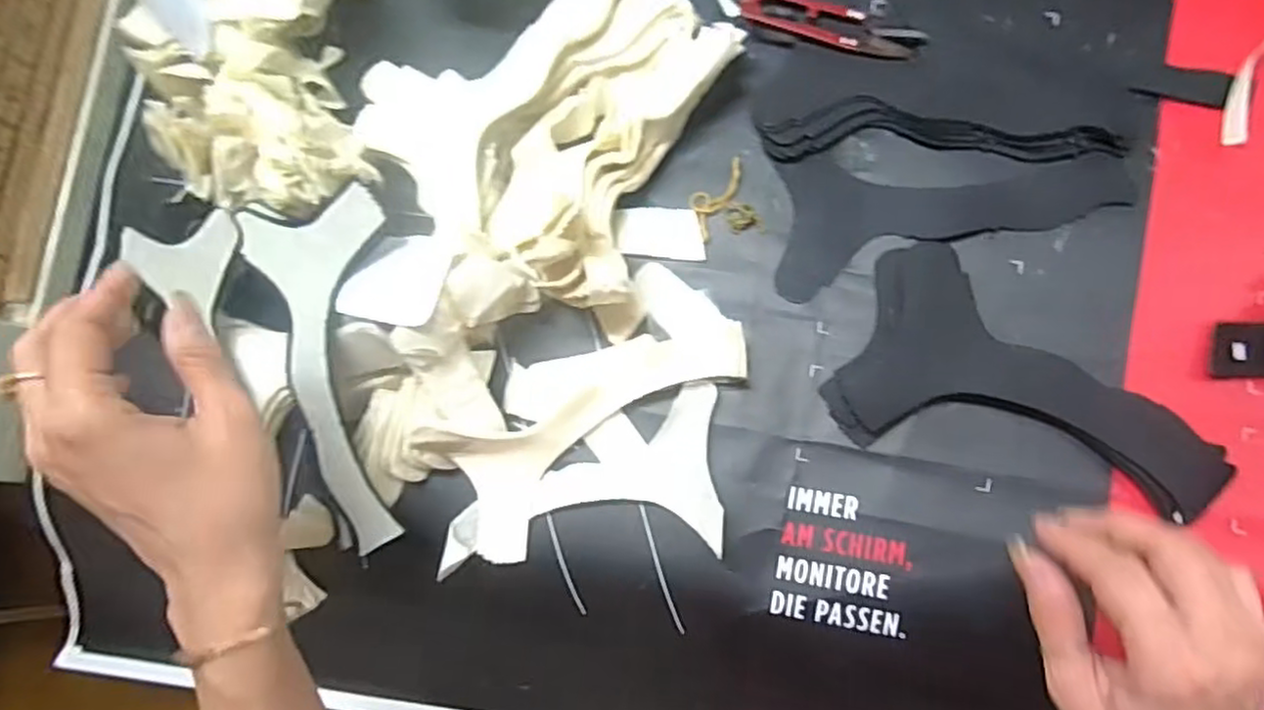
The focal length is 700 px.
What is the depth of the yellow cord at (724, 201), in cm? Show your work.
Edges: (732, 159), (753, 228)
True span ≈ 4.1 cm
Span in the image = √((753 - 732)² + (228 - 159)²) = 72 px
Depth = focal length × true span / span in the image = 700 × 4.1 / 72 = 39.9 cm
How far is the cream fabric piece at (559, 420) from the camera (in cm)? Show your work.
Edges: (459, 468), (735, 326)
True span ≈ 16.8 cm
Span in the image = √((735 - 459)² + (468 - 326)²) = 310 px
Depth = focal length × true span / span in the image = 700 × 16.8 / 310 = 37.9 cm
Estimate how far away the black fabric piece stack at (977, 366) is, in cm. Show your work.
Edges: (874, 264), (1203, 511)
True span ≈ 21.1 cm
Span in the image = √((1203 - 874)² + (511 - 264)²) = 411 px
Depth = focal length × true span / span in the image = 700 × 21.1 / 411 = 35.9 cm
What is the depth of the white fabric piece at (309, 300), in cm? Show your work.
Edges: (306, 225), (385, 545)
True span ≈ 17.4 cm
Span in the image = √((385 - 306)² + (545 - 225)²) = 330 px
Depth = focal length × true span / span in the image = 700 × 17.4 / 330 = 36.9 cm
